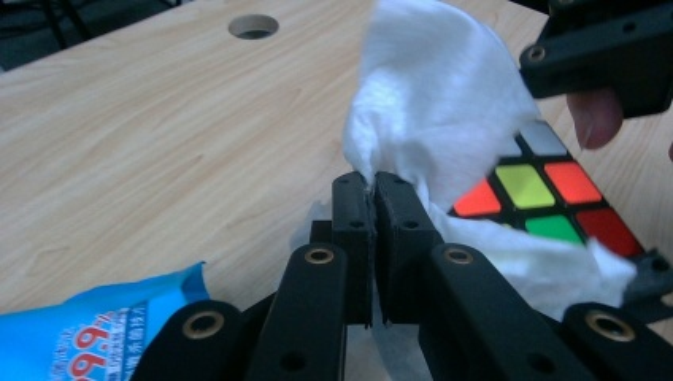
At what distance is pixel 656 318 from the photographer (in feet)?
0.271

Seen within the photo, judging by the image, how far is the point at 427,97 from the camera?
93 millimetres

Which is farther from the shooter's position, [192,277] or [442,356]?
[192,277]

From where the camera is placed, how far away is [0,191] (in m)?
0.212

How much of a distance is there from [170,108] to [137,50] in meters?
0.094

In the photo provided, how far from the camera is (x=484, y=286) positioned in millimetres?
60

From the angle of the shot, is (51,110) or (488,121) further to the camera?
(51,110)

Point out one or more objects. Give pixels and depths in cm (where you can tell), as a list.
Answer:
- cube (548, 197): 10.0 cm
- white wipe (443, 119)

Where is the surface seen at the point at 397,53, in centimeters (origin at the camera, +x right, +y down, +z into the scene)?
(1.6, -3.7, 9.2)

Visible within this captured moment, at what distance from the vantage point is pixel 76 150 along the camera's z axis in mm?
235

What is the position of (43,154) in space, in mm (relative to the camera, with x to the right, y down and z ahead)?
(-199, -25, 231)

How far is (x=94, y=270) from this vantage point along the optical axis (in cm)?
18.4

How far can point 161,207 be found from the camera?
0.210 m

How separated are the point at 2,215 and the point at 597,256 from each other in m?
0.287

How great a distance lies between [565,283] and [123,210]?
0.733ft

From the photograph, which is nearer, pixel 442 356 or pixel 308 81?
pixel 442 356

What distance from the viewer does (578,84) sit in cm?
11.5

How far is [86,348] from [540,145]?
155 mm
